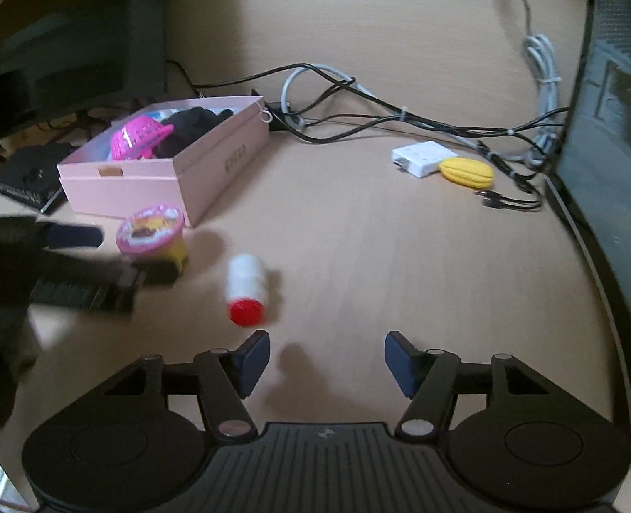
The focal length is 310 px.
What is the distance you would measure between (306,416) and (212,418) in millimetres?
103

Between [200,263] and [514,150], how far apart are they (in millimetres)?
440

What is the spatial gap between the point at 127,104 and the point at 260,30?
30.1 cm

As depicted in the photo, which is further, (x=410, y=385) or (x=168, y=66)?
(x=168, y=66)

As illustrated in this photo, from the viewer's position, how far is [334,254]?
0.774ft

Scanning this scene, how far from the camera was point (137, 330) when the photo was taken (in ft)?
0.60

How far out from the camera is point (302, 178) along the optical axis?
32.0 centimetres

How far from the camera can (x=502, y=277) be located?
216 millimetres

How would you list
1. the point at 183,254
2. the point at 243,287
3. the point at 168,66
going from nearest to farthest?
the point at 243,287
the point at 183,254
the point at 168,66

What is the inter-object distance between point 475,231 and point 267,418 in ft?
0.77

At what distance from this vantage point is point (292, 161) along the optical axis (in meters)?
0.35

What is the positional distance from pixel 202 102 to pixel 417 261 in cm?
35.1

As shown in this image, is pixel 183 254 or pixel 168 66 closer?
pixel 183 254

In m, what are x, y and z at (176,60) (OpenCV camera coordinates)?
(-0.258, -0.357, 0.437)

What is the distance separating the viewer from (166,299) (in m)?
0.20

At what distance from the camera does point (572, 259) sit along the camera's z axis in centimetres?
23.0

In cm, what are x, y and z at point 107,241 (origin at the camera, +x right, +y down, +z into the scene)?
(-20.4, -1.5, 25.0)

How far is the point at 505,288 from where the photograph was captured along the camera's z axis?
20.8 centimetres

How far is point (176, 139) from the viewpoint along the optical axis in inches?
11.66

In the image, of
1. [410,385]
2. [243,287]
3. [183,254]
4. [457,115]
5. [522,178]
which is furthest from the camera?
[457,115]

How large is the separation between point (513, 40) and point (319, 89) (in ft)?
0.98

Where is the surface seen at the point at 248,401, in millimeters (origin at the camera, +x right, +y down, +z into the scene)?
(-37, 79, 152)

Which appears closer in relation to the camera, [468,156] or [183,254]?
[183,254]
